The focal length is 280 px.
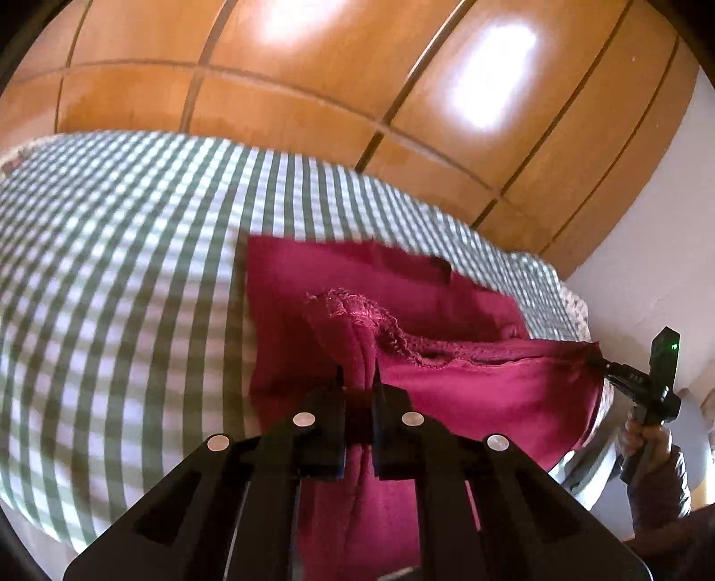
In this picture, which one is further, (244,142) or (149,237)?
(244,142)

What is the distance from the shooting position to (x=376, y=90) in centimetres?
41.8

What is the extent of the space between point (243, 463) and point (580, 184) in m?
1.07

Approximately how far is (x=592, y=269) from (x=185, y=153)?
1.52 meters

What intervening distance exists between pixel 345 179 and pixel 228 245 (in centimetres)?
29.4

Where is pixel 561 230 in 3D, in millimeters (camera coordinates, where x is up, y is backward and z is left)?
(263, -806, -764)

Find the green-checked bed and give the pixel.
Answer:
(111, 267)

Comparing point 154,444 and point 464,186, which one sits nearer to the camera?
point 154,444

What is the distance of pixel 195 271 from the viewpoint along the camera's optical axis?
8.88 inches

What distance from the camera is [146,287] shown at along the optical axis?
187 millimetres

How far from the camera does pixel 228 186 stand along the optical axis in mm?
337

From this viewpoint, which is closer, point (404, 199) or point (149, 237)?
point (149, 237)

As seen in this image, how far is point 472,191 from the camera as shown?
64.1cm

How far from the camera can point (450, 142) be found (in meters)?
0.53

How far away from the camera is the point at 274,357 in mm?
195

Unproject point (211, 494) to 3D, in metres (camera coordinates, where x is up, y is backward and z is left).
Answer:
(-0.045, -0.046, 0.034)

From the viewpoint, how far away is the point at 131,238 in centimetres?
20.3

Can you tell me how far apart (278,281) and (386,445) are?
0.670ft
